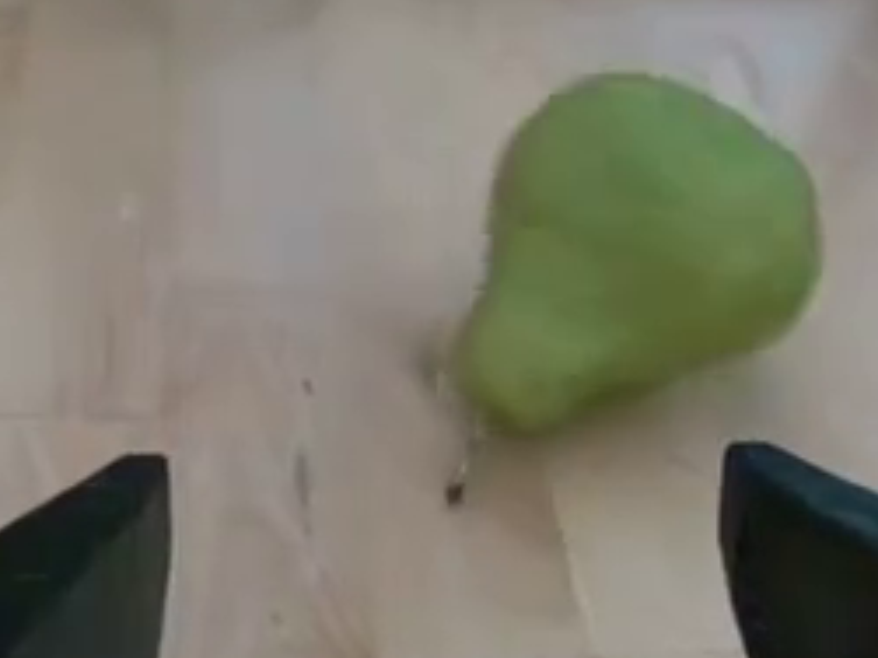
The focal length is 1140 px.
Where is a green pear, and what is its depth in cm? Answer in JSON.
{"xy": [655, 229], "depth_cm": 25.9}
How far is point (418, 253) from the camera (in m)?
0.323
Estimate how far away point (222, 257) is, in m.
0.314
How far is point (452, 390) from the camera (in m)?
0.291
